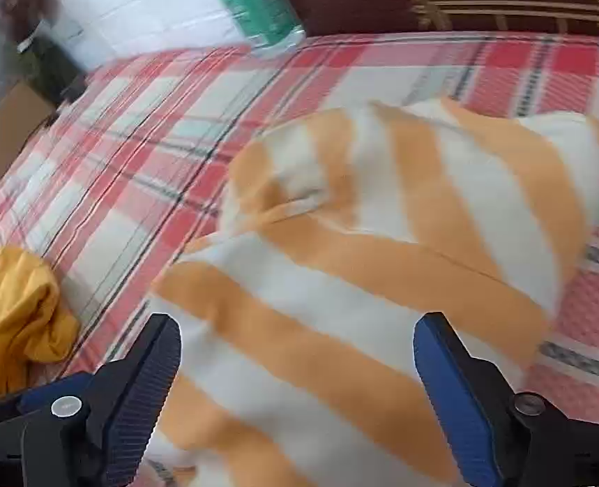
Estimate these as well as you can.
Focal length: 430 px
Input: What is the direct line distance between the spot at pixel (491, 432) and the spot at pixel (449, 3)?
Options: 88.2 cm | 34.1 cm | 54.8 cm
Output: 34.1 cm
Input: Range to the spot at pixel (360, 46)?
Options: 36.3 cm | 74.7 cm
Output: 36.3 cm
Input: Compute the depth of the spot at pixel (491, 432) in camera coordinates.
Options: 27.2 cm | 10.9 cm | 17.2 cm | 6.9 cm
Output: 6.9 cm
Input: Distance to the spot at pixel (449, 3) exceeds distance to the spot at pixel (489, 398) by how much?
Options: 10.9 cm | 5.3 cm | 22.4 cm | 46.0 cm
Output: 22.4 cm
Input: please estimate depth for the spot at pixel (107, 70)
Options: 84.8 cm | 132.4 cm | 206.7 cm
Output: 84.8 cm
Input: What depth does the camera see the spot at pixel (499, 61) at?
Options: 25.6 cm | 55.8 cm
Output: 25.6 cm
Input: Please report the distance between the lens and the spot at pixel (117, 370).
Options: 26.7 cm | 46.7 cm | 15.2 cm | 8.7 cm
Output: 8.7 cm
